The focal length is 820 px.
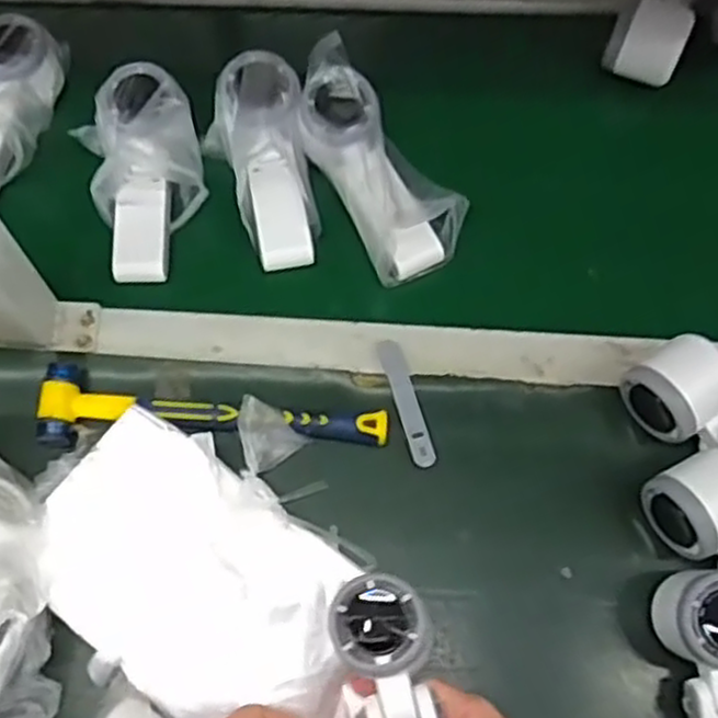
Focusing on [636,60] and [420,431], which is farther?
[636,60]

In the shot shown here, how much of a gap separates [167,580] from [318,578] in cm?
9.9

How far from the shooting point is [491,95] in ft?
2.954

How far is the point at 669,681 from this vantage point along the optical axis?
1.801ft

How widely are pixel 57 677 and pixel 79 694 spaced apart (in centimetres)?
1.8

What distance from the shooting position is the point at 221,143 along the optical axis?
2.143 ft

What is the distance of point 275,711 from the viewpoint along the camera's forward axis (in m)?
0.489

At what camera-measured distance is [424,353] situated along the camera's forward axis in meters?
0.621

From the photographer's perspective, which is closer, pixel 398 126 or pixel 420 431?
pixel 420 431

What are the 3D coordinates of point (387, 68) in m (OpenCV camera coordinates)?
(0.030, -0.321, 0.932)

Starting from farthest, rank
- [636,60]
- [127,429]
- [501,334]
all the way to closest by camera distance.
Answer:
1. [636,60]
2. [501,334]
3. [127,429]

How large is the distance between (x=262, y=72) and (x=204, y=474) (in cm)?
32.1

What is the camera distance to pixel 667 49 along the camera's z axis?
68.5 centimetres

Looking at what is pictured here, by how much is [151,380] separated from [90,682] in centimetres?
21.2

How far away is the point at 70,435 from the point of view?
56.7 centimetres

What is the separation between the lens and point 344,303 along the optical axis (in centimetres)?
66.0

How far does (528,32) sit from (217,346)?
0.493 metres

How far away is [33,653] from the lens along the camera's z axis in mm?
500

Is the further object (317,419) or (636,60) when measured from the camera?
(636,60)

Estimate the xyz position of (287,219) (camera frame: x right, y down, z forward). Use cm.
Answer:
(-5.6, -10.7, 63.7)

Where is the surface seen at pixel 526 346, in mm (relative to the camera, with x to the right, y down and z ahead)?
(124, -8, 622)

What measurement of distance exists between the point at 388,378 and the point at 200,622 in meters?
0.218

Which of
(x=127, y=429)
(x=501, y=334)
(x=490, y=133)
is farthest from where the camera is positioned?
(x=490, y=133)
